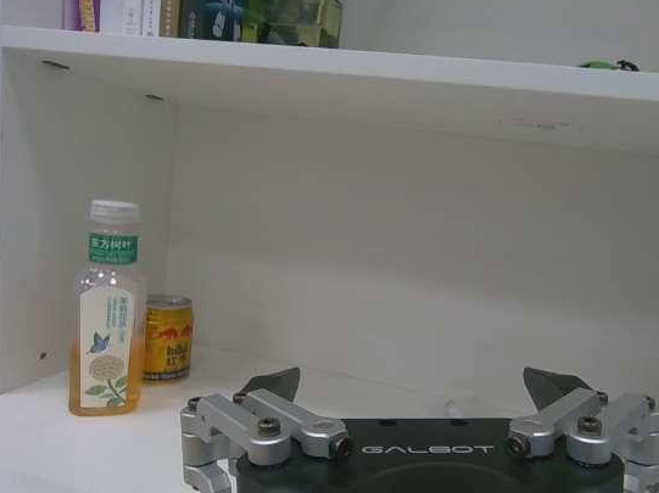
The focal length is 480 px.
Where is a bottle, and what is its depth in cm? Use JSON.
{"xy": [109, 348], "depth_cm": 44.3}
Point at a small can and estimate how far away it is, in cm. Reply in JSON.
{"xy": [168, 314], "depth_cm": 52.3}
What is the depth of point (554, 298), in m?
0.566
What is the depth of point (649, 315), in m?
0.545
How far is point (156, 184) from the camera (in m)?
0.633
